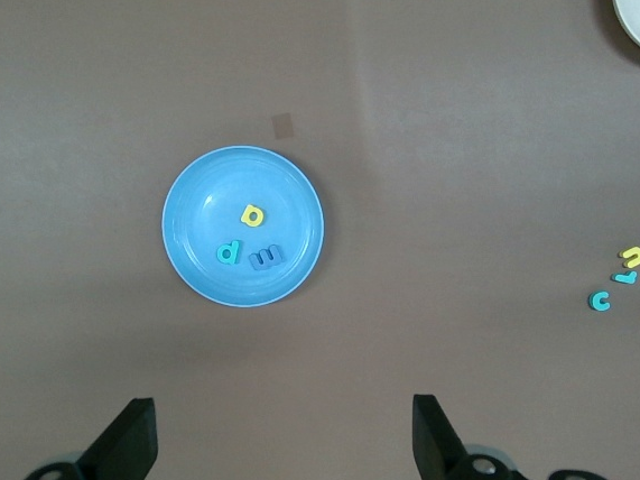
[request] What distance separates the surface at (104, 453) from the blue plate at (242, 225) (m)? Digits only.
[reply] 0.444
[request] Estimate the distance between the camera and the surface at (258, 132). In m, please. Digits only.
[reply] 0.540
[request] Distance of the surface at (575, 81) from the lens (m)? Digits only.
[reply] 0.534
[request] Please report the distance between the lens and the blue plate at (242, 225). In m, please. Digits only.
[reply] 0.549
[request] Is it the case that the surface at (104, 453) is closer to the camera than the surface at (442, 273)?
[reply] Yes
